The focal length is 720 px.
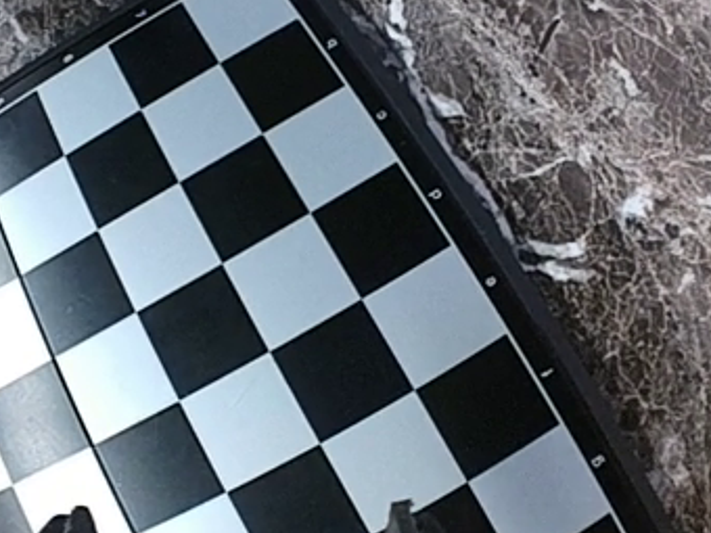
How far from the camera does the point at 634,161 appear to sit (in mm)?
236

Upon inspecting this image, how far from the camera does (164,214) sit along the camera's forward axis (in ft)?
0.74

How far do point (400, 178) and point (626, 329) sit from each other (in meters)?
0.09

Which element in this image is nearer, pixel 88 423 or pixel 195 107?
pixel 88 423

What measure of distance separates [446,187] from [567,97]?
6.2 cm

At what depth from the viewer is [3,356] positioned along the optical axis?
217 millimetres

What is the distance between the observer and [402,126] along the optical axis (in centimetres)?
22.6

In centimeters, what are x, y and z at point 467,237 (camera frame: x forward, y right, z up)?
(21.8, 3.4, 0.9)

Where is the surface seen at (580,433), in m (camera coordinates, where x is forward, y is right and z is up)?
(0.203, 0.067, -0.050)

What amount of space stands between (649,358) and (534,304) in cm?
4.8

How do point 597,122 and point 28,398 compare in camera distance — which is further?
point 597,122

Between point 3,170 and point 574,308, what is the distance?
20.2 cm

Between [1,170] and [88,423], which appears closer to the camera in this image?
[88,423]

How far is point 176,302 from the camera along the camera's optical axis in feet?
0.72

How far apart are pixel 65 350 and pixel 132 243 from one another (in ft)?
0.14

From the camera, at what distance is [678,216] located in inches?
9.11

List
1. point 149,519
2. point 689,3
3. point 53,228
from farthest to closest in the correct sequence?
point 689,3 → point 53,228 → point 149,519

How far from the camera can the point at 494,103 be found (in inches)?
9.59

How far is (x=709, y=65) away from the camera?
0.24 metres

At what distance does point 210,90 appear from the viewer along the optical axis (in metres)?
0.23

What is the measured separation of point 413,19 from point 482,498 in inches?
6.53

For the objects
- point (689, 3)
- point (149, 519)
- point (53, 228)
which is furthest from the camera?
point (689, 3)

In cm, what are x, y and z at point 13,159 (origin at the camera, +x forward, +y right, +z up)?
(23.3, -12.1, 3.7)
